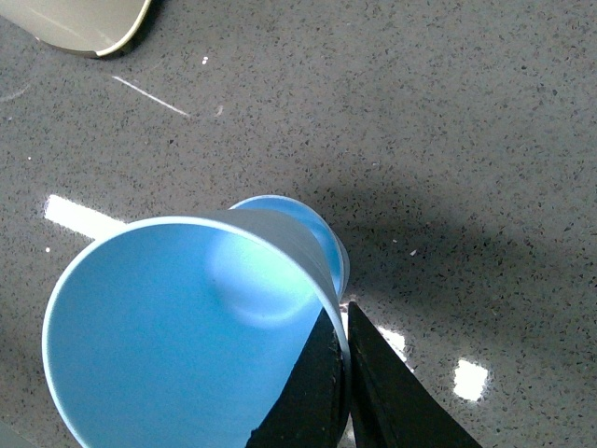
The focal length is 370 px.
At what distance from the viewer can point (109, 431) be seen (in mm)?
97

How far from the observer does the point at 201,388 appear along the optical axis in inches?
5.18

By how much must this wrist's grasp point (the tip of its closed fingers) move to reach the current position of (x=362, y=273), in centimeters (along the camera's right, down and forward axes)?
(3.5, 0.8, 15.3)

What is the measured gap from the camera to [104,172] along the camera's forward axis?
0.324m

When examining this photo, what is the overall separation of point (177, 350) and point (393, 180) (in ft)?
0.579

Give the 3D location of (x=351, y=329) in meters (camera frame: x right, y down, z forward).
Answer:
(0.012, 0.024, 0.087)

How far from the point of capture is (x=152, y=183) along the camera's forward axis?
12.14 inches

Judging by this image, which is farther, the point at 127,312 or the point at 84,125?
the point at 84,125

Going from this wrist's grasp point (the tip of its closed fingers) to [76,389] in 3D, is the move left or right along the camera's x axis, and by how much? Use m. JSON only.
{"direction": "left", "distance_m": 0.066}

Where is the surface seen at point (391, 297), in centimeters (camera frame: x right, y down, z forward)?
(6.1, 4.6, 24.7)

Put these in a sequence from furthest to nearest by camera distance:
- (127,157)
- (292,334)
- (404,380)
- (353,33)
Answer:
(127,157), (353,33), (292,334), (404,380)

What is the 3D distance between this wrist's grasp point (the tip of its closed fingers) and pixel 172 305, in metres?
0.075

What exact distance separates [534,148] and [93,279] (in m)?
0.249

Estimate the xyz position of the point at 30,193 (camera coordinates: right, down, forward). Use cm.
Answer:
(-25.4, -3.3, 34.8)

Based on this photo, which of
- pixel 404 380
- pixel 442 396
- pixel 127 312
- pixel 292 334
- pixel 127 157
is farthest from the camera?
pixel 127 157

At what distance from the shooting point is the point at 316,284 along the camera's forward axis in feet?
0.265

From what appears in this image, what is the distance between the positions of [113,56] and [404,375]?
37.1 centimetres

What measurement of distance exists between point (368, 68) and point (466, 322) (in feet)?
0.608

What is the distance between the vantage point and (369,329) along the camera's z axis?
8.7cm

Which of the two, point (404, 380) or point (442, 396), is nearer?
point (404, 380)

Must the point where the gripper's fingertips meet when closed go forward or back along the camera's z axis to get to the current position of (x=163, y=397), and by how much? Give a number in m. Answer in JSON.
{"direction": "forward", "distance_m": 0.018}

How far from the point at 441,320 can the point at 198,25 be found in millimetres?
299

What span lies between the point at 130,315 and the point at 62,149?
291mm

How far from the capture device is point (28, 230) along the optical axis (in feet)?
1.130

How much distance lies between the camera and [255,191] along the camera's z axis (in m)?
0.282

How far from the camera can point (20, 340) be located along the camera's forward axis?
333 millimetres

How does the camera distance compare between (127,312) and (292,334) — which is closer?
(127,312)
